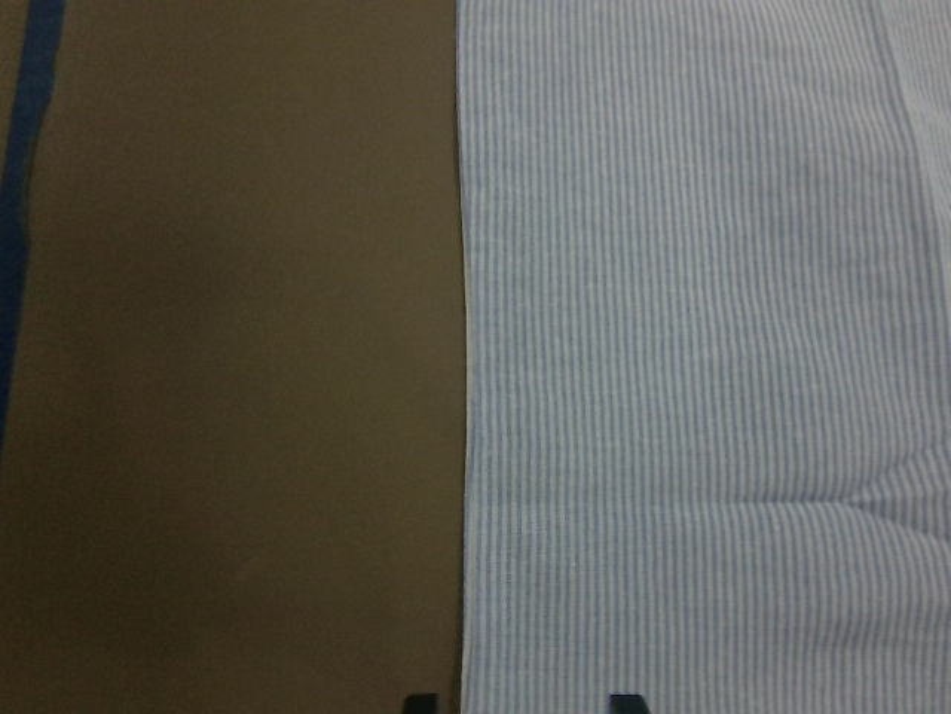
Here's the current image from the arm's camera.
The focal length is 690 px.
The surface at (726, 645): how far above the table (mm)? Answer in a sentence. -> The surface at (726, 645) is 0 mm above the table.
